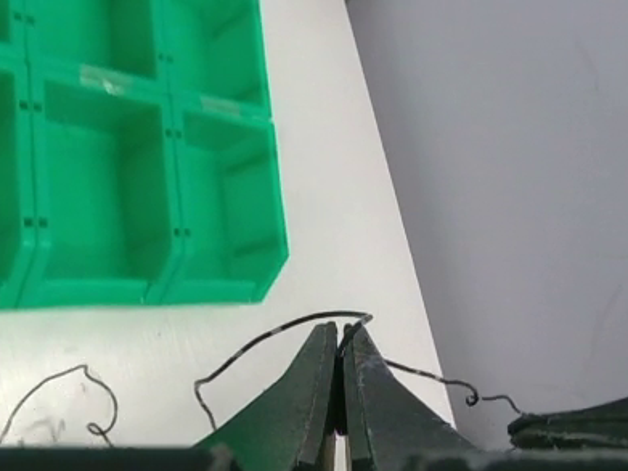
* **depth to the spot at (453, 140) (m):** 0.89
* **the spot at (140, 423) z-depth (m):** 0.56
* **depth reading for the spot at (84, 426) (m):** 0.53
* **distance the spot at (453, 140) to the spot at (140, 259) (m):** 0.50
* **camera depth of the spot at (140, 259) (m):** 0.57
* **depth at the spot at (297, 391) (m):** 0.10
